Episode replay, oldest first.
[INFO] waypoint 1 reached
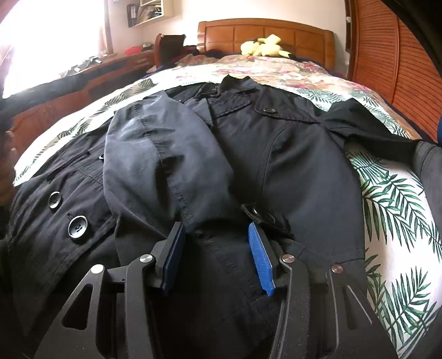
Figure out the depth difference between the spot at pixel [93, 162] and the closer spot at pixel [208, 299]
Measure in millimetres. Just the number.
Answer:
112
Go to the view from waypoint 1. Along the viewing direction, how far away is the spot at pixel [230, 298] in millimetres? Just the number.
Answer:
81
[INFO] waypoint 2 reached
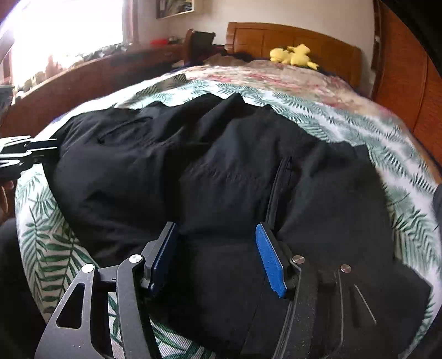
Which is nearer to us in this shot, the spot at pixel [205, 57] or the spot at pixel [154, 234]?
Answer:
spot at pixel [154, 234]
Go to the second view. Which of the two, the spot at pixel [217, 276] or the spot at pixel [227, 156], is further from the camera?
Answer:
spot at pixel [227, 156]
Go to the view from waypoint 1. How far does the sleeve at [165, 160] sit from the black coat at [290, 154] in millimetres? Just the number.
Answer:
139
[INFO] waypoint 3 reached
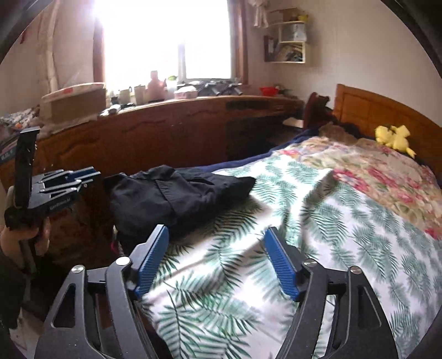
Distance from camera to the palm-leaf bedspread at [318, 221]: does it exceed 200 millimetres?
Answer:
Yep
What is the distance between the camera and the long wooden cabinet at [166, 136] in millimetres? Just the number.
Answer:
954
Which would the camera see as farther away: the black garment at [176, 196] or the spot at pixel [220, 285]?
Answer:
black garment at [176, 196]
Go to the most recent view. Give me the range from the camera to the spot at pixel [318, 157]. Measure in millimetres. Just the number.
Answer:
757
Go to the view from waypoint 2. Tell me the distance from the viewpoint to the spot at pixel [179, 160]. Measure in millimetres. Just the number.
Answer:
151
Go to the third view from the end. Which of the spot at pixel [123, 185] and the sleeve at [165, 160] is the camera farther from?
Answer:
sleeve at [165, 160]
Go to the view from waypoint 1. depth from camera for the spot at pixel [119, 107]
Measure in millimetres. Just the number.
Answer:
428
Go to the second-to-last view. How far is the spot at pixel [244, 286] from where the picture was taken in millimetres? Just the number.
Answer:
92
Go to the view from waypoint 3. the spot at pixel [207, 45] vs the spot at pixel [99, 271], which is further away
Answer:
spot at pixel [207, 45]
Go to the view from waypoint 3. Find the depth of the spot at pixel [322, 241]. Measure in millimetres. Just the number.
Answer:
326
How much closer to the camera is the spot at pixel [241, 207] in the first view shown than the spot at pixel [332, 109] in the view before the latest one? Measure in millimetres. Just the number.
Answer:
310
